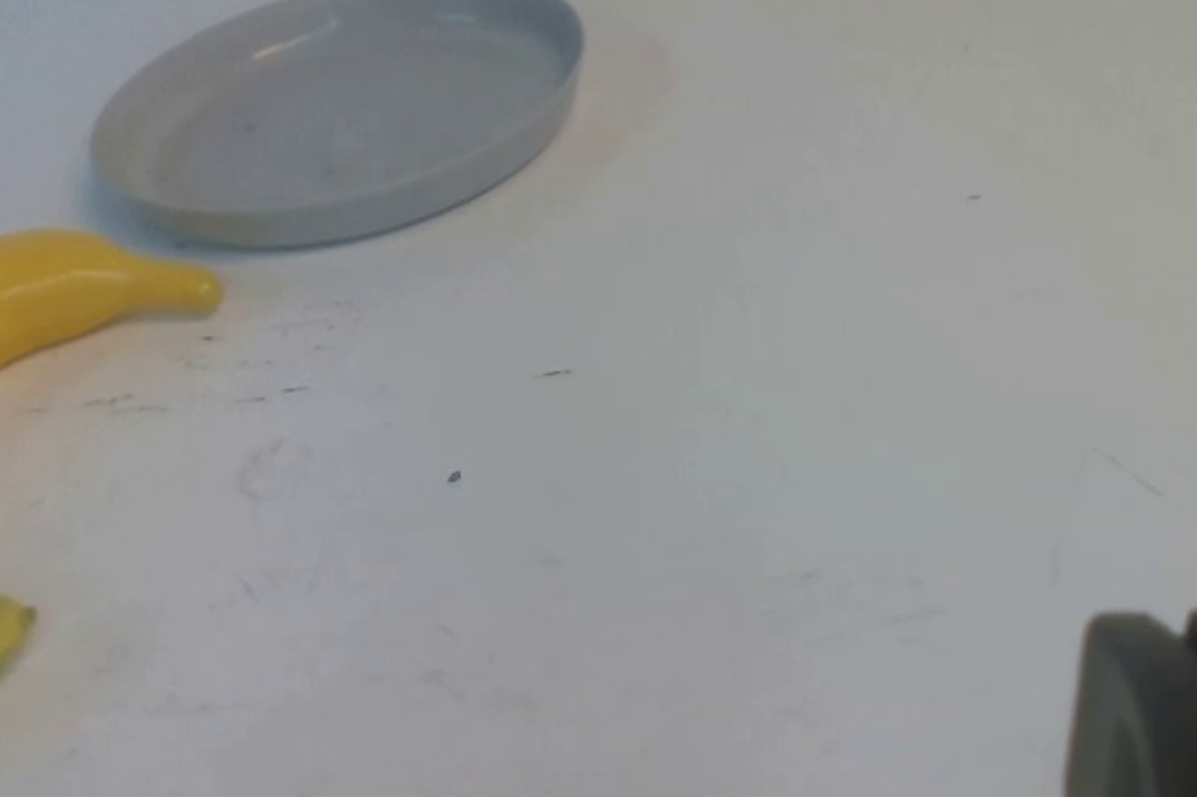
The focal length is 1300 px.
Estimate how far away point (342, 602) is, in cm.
30.9
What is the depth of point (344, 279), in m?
0.413
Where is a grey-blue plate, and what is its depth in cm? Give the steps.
Pixel: (333, 96)
Opposite edges: (91, 171), (582, 57)
Span in the image = sqrt((582 - 91)**2 + (171 - 57)**2) = 504 px
Actual span ~ 17.8 cm
Distance from the camera = focal length * actual span / span in the image = 1300 * 17.8 / 504 = 45.9 cm
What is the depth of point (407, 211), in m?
0.429
